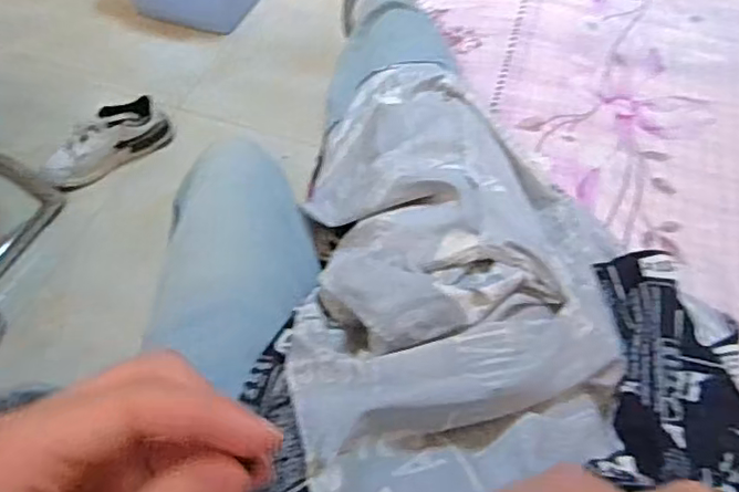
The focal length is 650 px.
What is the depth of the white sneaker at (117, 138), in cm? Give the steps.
Edges: (45, 174), (164, 112)
True size parallel to the image plane: about 27.6 cm
Apparent size = sqrt((164 - 45)^2 + (174 - 112)^2) = 134 px
Distance from the camera = focal length * true size / apparent size = 650 * 27.6 / 134 = 133.9 cm
